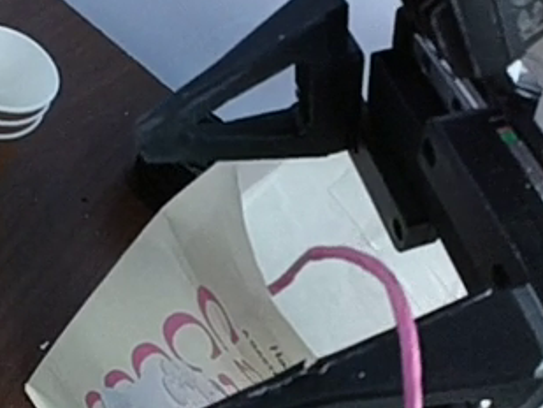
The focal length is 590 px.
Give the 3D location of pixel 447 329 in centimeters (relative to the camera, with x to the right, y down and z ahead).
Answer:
(3.5, 2.5, 11.3)

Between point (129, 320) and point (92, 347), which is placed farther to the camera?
point (92, 347)

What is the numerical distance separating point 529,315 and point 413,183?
0.270ft

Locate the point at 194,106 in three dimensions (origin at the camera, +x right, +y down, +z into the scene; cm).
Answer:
(-2.4, -3.0, 18.0)

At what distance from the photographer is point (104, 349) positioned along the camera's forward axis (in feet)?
1.014

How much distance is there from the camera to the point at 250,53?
17.6 centimetres

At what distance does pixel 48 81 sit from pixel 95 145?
16.4 centimetres

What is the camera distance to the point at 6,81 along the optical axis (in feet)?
1.241

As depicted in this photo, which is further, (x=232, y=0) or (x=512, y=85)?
(x=232, y=0)

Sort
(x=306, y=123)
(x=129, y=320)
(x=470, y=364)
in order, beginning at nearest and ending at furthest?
(x=470, y=364)
(x=306, y=123)
(x=129, y=320)

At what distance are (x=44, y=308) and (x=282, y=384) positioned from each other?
356 millimetres

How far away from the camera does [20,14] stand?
607 mm

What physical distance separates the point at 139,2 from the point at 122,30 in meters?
0.049

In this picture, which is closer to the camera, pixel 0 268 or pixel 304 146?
pixel 304 146

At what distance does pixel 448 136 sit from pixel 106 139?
0.490m

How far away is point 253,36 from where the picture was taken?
0.586ft

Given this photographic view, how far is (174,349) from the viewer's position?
278mm

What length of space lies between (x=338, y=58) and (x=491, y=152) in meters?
0.071

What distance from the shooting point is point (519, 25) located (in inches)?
3.90

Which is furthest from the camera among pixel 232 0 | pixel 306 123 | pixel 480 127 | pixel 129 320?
pixel 232 0

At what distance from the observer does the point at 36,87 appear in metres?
0.394

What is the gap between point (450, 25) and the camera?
101mm

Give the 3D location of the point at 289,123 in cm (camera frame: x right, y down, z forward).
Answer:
(0.6, -2.8, 20.9)
